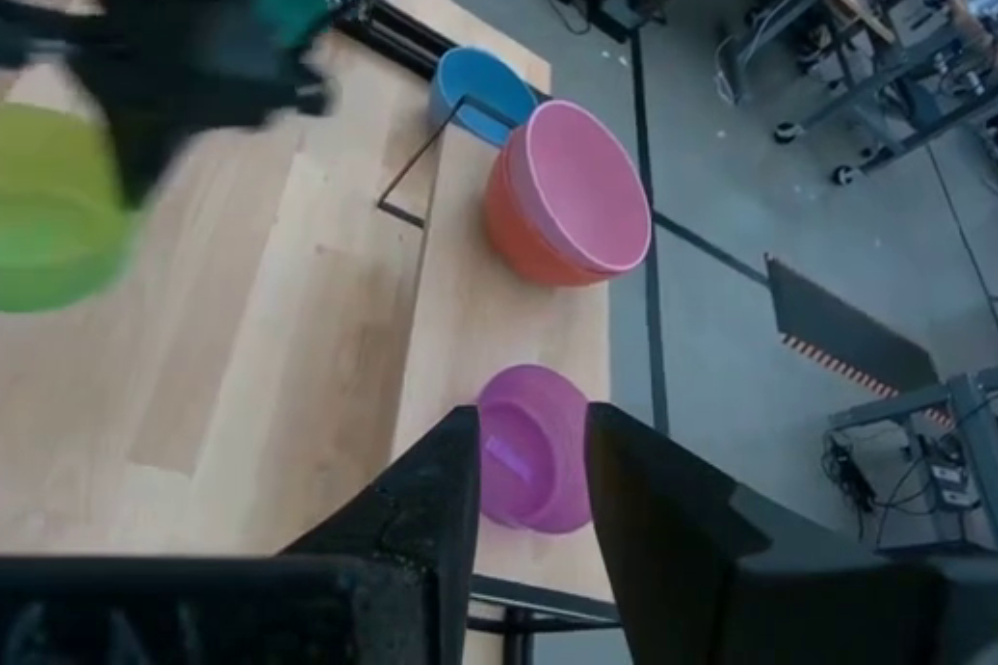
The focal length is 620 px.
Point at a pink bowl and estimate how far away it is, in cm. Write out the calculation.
Location: (575, 180)
Opposite edges: (526, 124), (641, 260)
Span in the image = sqrt((641 - 526)^2 + (260 - 124)^2) = 178 px
Real span ≈ 14.6 cm
Depth = focal length * real span / span in the image = 620 * 14.6 / 178 = 50.9 cm
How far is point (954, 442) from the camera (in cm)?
237.7
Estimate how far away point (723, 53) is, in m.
3.589
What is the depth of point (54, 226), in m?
0.328
